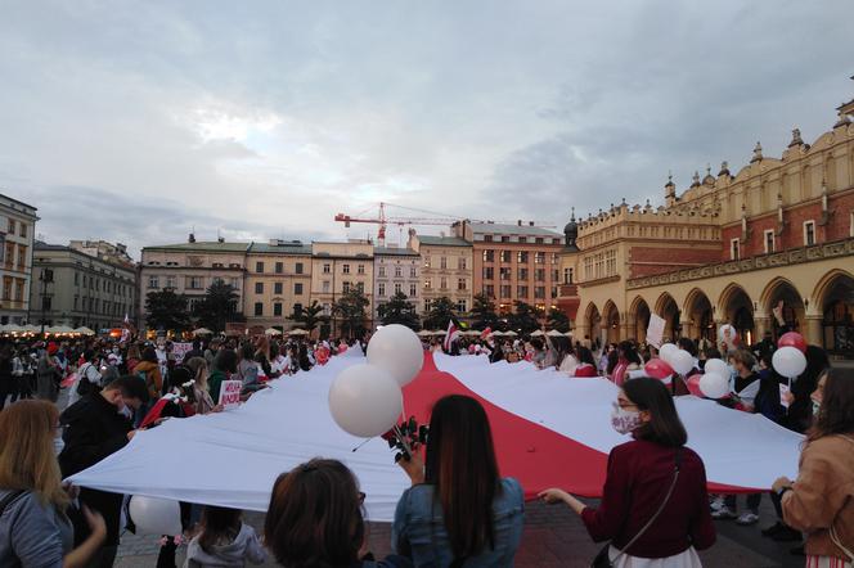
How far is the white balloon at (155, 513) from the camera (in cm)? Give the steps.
Endpoints: (129, 514), (181, 514)
Physical size ≈ 35.6 cm
Apparent size = 181 - 129 = 52 px
Focal length ≈ 550 px
Distance = focal length · physical size / apparent size = 550 · 35.6 / 52 = 376.5 cm
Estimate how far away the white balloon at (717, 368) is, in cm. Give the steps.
Endpoints: (704, 365), (730, 369)
Physical size ≈ 34.4 cm
Apparent size = √((730 - 704)² + (369 - 365)²) = 26 px
Distance = focal length · physical size / apparent size = 550 · 34.4 / 26 = 727.7 cm
